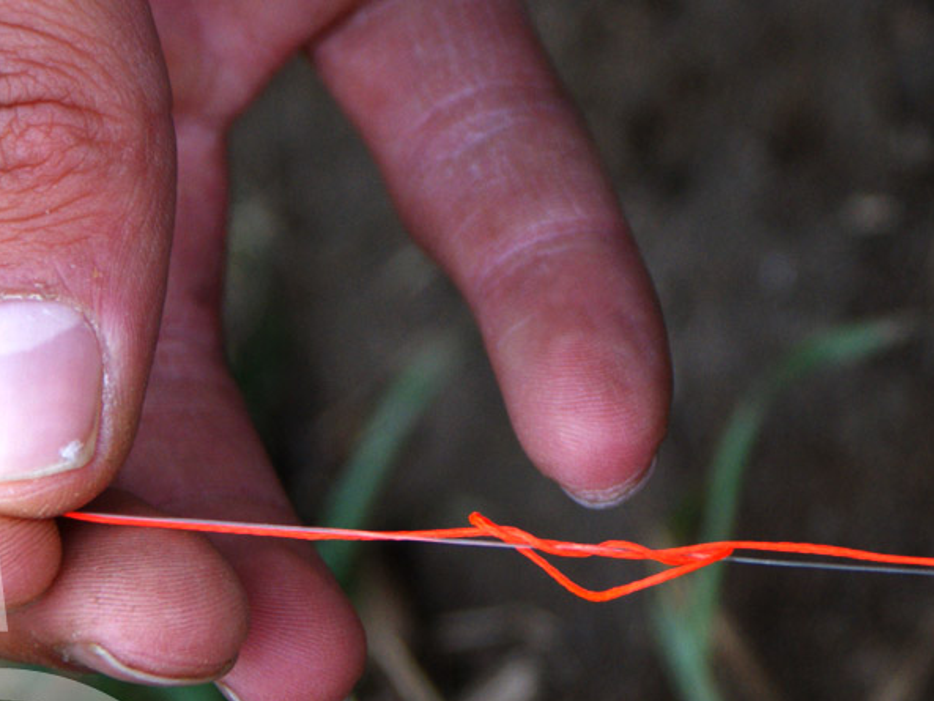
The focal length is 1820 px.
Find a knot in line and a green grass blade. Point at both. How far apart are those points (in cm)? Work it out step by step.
Knot in line: at (607, 548), depth ~ 17.5 cm
Green grass blade: at (720, 520), depth ~ 21.4 cm
Gap across the image ~ 1.4 cm
Depth gap = 21.4 - 17.5 = 3.9 cm
Total distance = sqrt(gap across the image**2 + depth gap**2) = sqrt(1.4**2 + 3.9**2) = 4.1 cm
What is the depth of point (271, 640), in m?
0.180
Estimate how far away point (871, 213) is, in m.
0.252
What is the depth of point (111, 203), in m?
0.156
